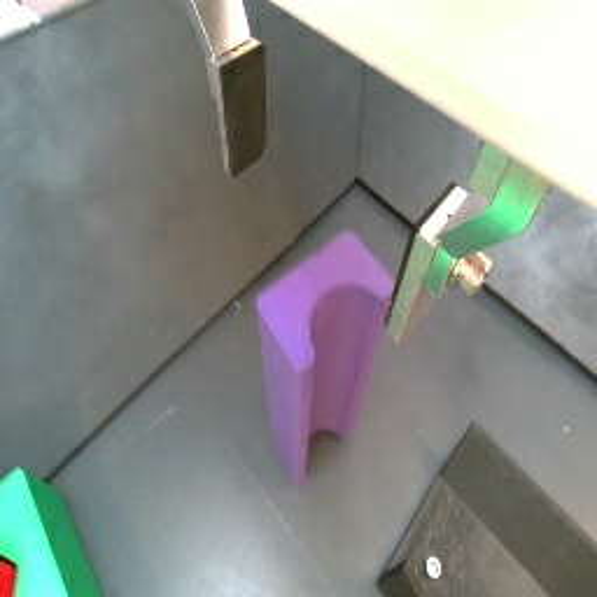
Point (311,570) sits 25.4 cm from the camera.
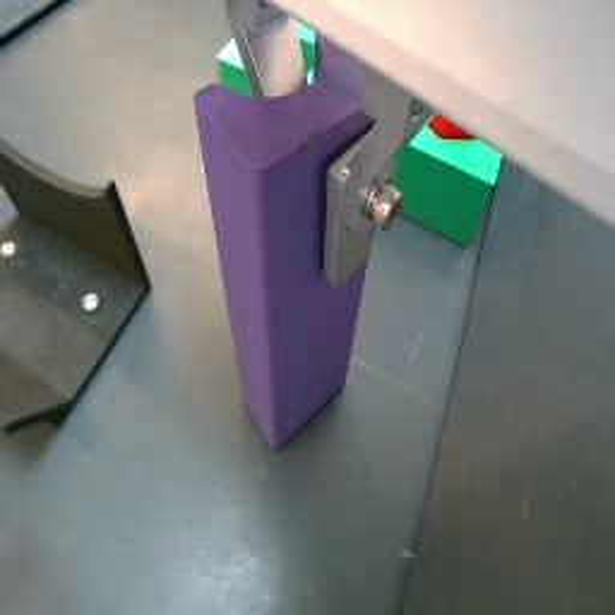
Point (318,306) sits 17.6 cm from the camera.
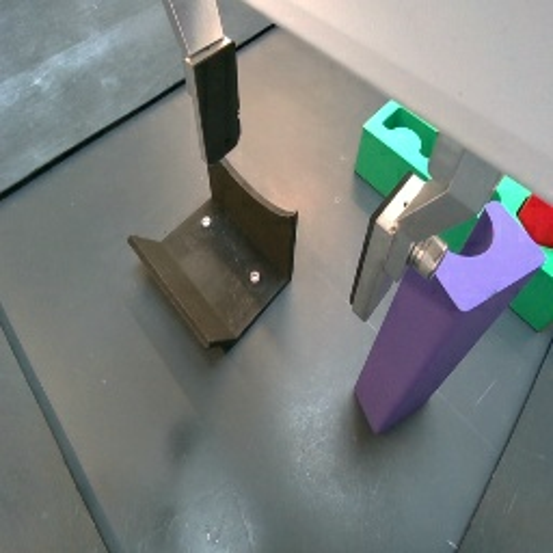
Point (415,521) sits 25.1 cm from the camera.
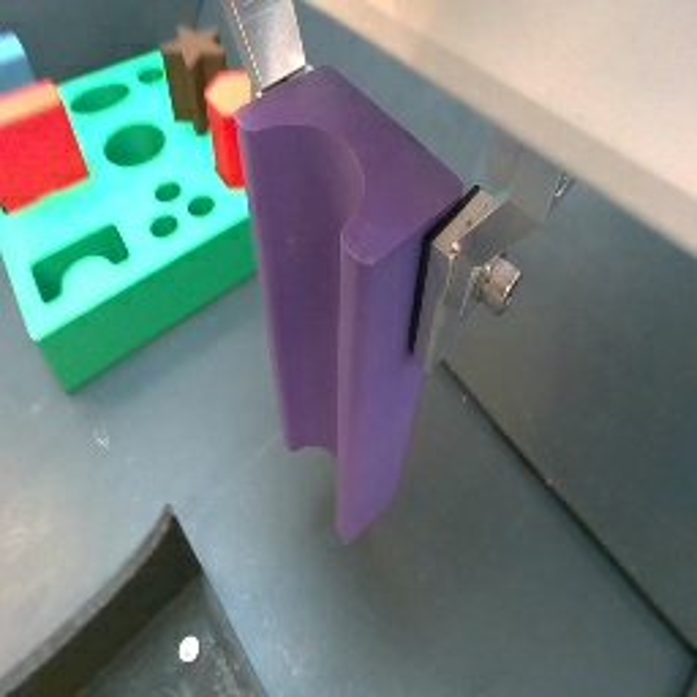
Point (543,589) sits 26.7 cm from the camera.
